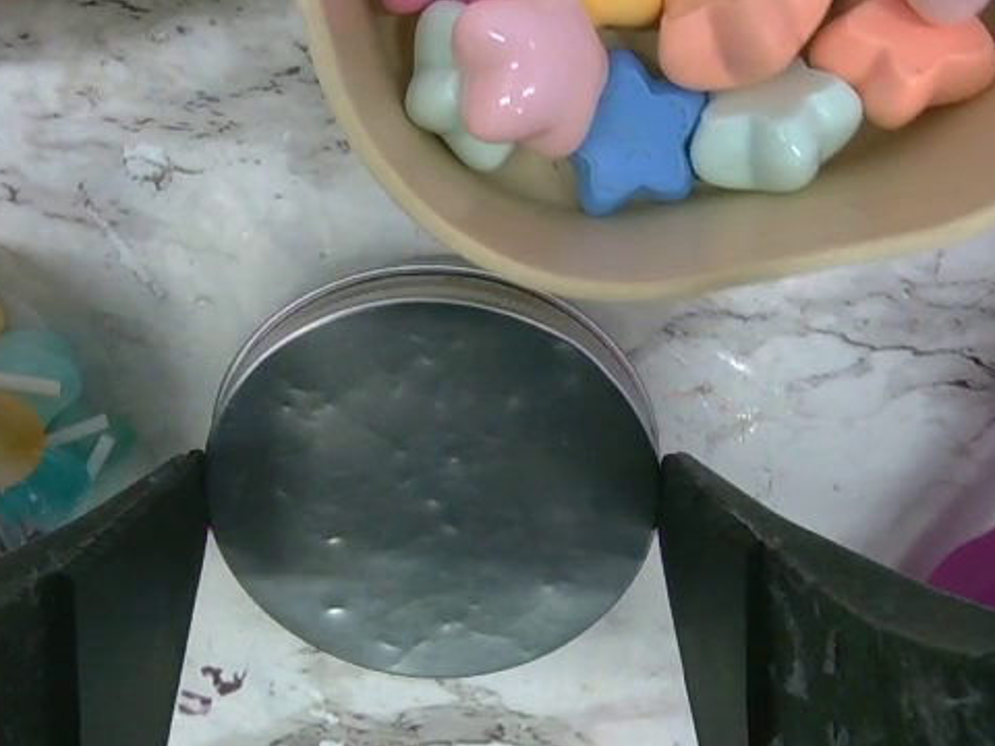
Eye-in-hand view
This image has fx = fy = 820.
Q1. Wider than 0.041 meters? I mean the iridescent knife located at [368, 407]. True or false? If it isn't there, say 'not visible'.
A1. not visible

